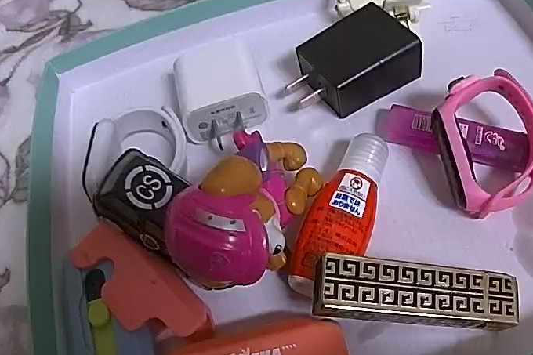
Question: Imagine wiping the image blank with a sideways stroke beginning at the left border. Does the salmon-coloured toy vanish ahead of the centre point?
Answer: Yes.

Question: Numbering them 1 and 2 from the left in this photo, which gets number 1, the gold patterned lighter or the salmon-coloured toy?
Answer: The salmon-coloured toy.

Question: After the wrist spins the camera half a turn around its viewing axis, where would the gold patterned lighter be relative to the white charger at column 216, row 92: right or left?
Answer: Left.

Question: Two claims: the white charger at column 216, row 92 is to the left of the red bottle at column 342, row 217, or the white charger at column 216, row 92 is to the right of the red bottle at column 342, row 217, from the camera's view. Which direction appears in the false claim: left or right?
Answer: Right.

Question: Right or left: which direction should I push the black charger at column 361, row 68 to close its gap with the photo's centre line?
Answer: Left.

